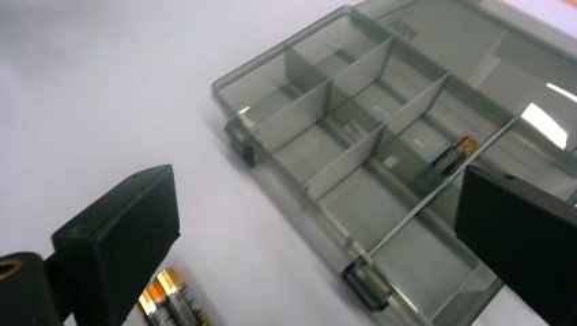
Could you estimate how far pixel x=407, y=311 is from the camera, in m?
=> about 0.136m
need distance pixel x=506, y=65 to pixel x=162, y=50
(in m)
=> about 0.302m
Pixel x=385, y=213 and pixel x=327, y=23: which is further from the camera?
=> pixel x=327, y=23
